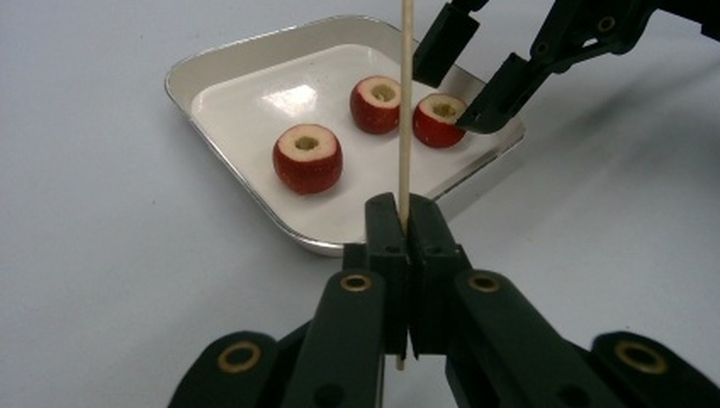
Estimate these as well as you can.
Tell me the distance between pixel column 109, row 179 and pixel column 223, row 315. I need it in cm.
approximately 8.7 centimetres

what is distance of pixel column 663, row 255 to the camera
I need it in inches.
approximately 6.7 inches

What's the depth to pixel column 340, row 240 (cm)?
approximately 15.3 centimetres

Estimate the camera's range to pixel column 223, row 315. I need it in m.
approximately 0.130 metres

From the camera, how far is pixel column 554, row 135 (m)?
approximately 0.221 metres

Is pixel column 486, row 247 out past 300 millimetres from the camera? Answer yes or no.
no

